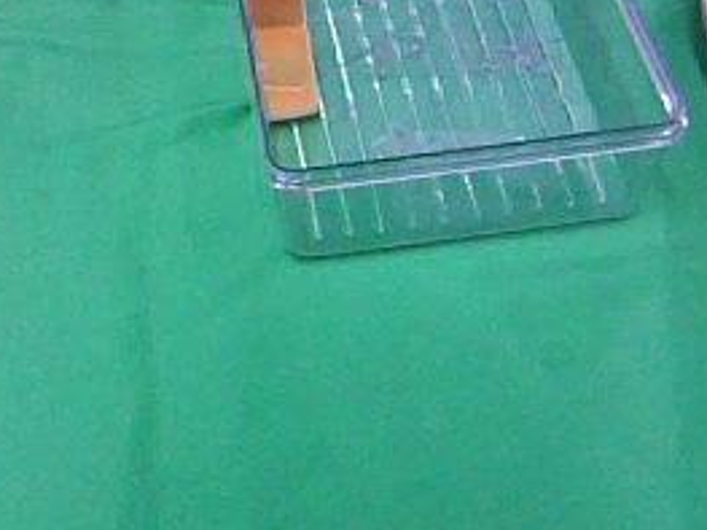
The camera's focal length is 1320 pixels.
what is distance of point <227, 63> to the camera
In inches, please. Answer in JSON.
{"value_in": 19.8}
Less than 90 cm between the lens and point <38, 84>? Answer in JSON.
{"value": true}
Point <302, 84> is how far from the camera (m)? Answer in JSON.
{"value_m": 0.470}
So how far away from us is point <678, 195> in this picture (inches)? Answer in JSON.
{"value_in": 18.3}
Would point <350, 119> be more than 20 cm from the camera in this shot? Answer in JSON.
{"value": true}
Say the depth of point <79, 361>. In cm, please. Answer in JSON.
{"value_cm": 42.1}
